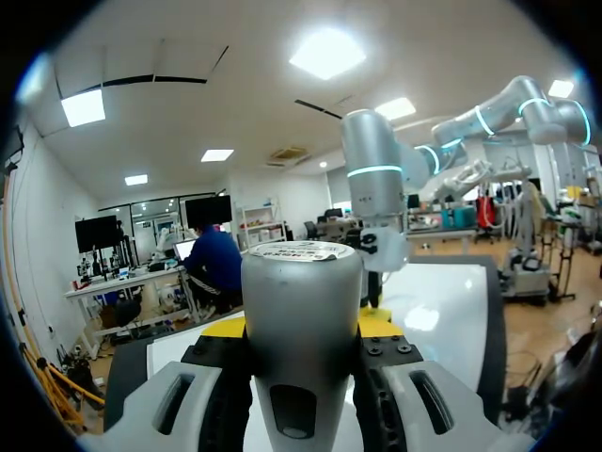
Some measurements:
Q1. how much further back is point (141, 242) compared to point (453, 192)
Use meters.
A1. Point (141, 242) sits 2.87 meters further back.

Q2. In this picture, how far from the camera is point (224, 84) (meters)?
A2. The camera is 1.66 meters from point (224, 84).

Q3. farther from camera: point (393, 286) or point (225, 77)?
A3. It would be point (225, 77).

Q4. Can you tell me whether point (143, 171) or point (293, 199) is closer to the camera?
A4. Looks like point (143, 171).

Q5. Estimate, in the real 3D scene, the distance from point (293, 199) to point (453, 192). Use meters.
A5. Estimated: 4.90 meters.

